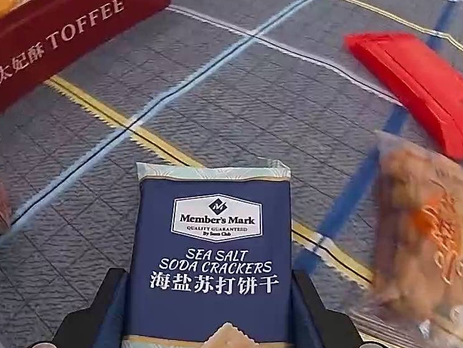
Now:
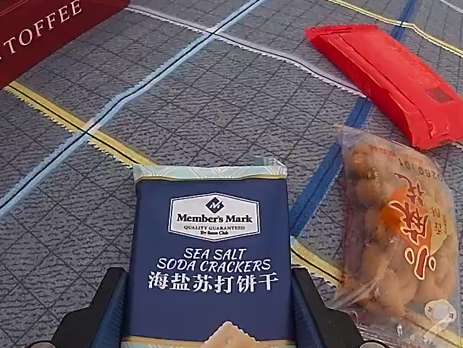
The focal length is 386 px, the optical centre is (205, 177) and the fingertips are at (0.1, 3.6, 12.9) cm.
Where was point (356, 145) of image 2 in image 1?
[394, 152]
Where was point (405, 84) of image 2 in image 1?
[440, 94]
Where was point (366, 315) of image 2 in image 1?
[392, 315]
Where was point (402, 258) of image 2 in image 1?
[432, 262]
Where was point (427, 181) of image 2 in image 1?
[460, 189]
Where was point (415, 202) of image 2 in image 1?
[447, 208]
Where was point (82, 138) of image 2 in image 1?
[124, 134]
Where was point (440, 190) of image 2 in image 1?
out of view
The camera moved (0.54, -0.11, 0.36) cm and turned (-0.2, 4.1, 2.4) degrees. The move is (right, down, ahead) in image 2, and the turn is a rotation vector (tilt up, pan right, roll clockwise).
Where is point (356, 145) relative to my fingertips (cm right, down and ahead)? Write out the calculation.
Same point in image 1: (394, 152)
Lens distortion: too large to triangulate
Depth by eye ≈ 14.8 cm
Right of the camera ≈ 6.2 cm
Down from the camera ≈ -1.3 cm
Offset = (right, down, depth) − fingertips = (6.2, -1.3, 14.8) − (0.1, 3.6, 12.9) = (6.1, -4.9, 1.9) cm
Would closing now pinch that exact spot? no
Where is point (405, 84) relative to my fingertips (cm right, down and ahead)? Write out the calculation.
Same point in image 1: (440, 94)
Lens distortion: too large to triangulate
Depth by eye ≈ 18.2 cm
Right of the camera ≈ 10.7 cm
Down from the camera ≈ -5.0 cm
Offset = (right, down, depth) − fingertips = (10.7, -5.0, 18.2) − (0.1, 3.6, 12.9) = (10.6, -8.6, 5.3) cm
Would closing now pinch that exact spot? no
